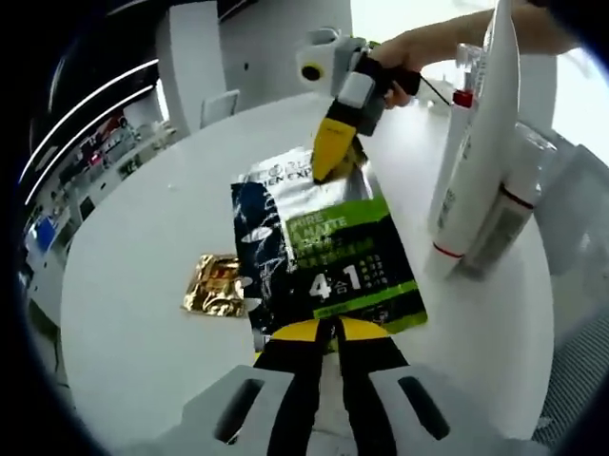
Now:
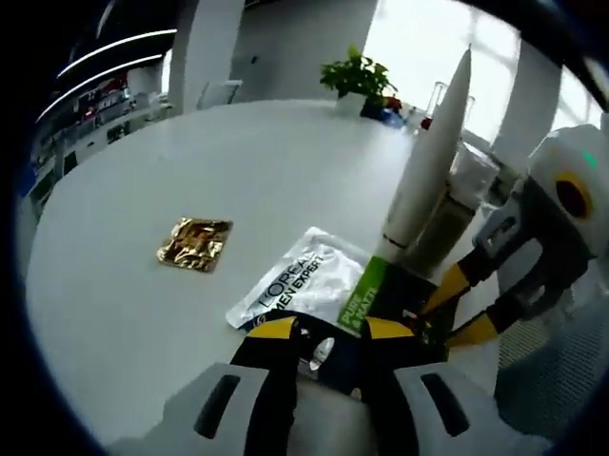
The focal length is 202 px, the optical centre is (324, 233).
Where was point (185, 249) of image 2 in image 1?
[211, 293]
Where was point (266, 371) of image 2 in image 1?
on the gripper
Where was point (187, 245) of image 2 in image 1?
[213, 288]
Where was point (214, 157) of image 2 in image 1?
[225, 176]
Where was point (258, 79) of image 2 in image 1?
[255, 84]
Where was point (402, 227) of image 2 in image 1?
[456, 234]
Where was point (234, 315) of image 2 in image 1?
hidden
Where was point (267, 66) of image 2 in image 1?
[261, 70]
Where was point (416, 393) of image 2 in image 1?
on the gripper
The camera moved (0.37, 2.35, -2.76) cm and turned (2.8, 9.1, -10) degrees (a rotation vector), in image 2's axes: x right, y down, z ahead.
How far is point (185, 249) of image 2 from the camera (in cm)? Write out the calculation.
Same point in image 1: (211, 293)
Lens distortion: too large to triangulate
Depth ~ 15.3 cm
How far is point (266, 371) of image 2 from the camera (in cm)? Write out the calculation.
Same point in image 1: it moves with the camera, so can't triangulate
Depth ~ 5.6 cm
